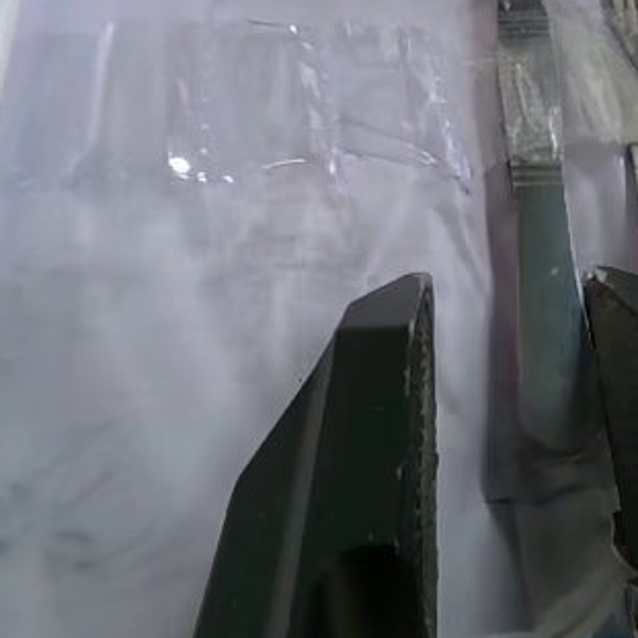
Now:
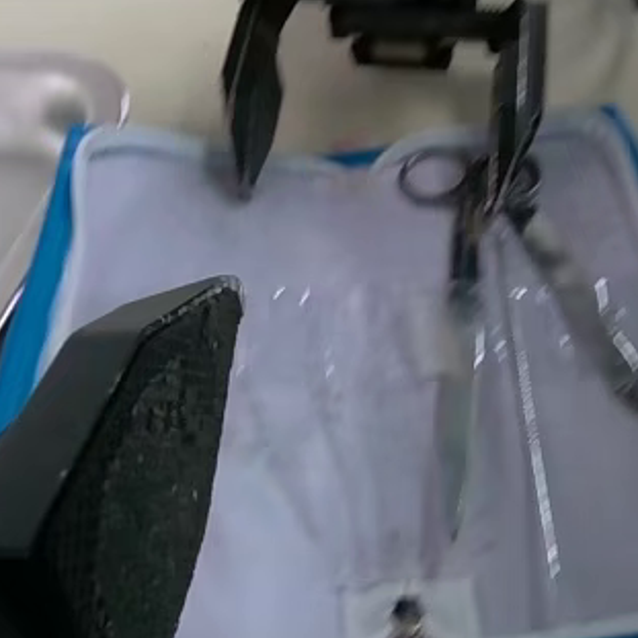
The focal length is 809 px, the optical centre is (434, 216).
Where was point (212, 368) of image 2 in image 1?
on the gripper
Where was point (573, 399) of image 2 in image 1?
out of view
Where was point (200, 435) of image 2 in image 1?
on the gripper
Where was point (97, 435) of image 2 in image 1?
on the gripper
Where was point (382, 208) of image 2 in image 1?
out of view
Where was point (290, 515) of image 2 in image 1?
hidden
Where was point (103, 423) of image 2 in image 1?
on the gripper
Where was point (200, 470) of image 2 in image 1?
on the gripper
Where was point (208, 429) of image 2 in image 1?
on the gripper
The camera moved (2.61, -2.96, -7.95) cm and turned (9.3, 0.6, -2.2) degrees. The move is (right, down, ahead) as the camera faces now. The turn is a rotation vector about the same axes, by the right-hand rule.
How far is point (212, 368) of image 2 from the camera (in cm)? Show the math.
In image 1: it moves with the camera, so can't triangulate
Depth by eye: about 8.9 cm
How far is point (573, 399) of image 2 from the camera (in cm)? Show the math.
In image 1: out of view, so can't triangulate
Depth by eye: about 20.0 cm
